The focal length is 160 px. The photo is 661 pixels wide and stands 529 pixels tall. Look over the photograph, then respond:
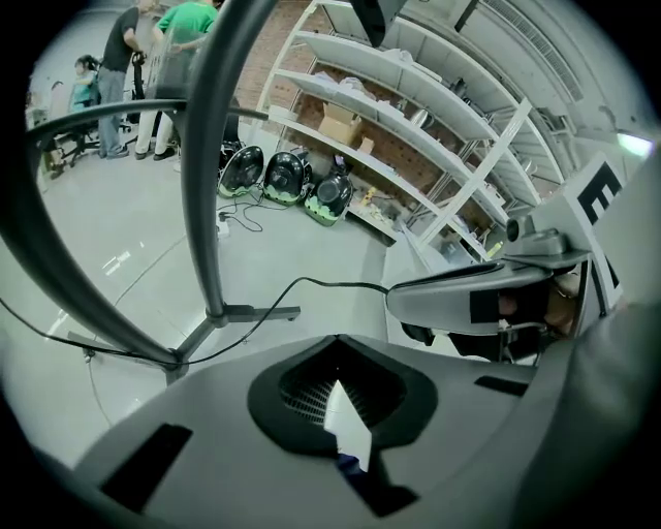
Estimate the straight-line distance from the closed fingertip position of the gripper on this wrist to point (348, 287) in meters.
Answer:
0.846

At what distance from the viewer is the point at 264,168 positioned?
3.771ft

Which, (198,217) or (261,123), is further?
(261,123)

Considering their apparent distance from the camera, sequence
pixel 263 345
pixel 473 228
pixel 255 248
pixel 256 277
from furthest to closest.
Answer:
1. pixel 473 228
2. pixel 255 248
3. pixel 256 277
4. pixel 263 345

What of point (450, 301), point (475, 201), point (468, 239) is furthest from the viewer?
point (475, 201)

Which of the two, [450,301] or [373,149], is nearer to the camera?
[450,301]

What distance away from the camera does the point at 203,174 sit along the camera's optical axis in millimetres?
153

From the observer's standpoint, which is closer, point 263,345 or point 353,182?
point 263,345

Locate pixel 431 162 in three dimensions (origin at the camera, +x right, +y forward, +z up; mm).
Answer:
(1146, 1514, 1189)

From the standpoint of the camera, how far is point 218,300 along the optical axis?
1.181ft

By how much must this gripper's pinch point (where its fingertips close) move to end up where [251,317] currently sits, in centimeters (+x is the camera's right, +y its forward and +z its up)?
(-28.6, 36.4, -13.1)

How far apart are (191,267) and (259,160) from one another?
77.9 cm

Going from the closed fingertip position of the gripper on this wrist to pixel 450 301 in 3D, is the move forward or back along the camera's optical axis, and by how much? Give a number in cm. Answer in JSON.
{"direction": "back", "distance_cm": 3.3}

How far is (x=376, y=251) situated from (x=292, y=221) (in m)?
0.794

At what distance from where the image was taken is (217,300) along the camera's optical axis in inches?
14.09

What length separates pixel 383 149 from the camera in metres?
1.572

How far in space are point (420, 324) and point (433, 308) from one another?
0.016 meters

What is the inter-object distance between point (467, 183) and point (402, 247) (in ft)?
2.731

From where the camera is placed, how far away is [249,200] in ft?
3.516

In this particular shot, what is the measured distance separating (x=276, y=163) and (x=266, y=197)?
0.318 meters

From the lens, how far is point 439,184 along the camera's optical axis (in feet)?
5.203

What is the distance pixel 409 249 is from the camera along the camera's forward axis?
1091 mm

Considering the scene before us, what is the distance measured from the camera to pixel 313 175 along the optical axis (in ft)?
4.381

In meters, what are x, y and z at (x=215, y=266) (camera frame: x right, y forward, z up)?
(-0.256, 0.291, -0.008)

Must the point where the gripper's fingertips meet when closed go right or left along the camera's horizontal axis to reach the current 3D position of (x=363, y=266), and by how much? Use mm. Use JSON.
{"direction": "right", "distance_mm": 206}

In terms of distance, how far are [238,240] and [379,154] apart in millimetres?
1785

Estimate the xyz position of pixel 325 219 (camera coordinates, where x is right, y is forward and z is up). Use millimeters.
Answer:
(-71, 1238, 347)
